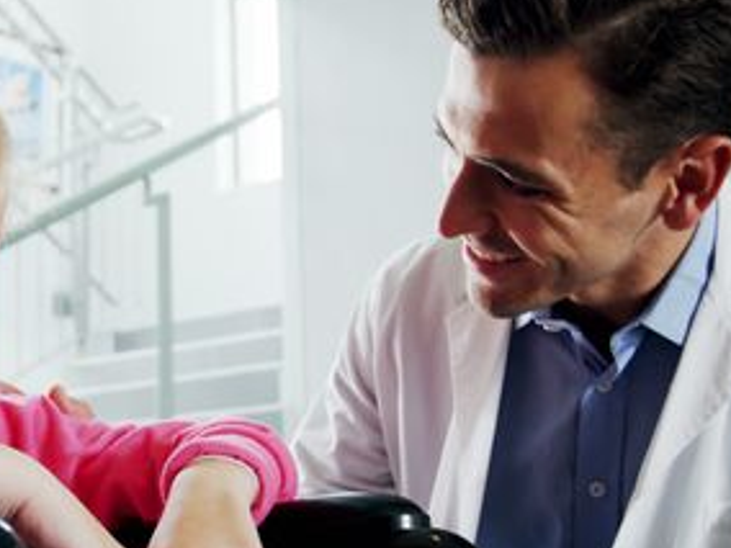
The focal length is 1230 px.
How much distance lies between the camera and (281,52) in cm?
337

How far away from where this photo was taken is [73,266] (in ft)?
18.6

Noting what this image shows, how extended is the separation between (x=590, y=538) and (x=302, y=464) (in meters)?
0.34

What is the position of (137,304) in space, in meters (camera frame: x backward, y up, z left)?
(-6.47, -0.16, 1.21)

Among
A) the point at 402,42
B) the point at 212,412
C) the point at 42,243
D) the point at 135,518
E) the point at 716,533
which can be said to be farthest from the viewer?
the point at 42,243

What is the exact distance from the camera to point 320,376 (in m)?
3.24

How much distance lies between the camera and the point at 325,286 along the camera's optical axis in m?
3.21

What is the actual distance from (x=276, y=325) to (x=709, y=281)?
4.07 meters

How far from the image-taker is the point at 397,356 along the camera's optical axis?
1.39 m

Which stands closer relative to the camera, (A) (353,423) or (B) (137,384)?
(A) (353,423)

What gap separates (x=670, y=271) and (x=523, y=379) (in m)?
0.19

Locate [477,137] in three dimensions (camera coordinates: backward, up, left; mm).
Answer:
(-1171, 126, -101)

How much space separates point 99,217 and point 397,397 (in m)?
5.22

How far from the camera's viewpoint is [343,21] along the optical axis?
10.7 feet

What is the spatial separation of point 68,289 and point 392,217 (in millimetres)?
3323

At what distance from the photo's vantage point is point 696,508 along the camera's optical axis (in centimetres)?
121

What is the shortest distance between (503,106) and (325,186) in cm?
208

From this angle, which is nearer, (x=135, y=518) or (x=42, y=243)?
(x=135, y=518)

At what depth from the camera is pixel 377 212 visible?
10.3 ft

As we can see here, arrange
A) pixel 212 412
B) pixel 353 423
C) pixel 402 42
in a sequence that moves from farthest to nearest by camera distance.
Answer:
pixel 212 412 > pixel 402 42 > pixel 353 423

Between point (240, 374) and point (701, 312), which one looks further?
point (240, 374)

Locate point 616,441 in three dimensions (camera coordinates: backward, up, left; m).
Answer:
(-1.27, -0.17, -0.25)

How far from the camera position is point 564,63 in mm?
1174
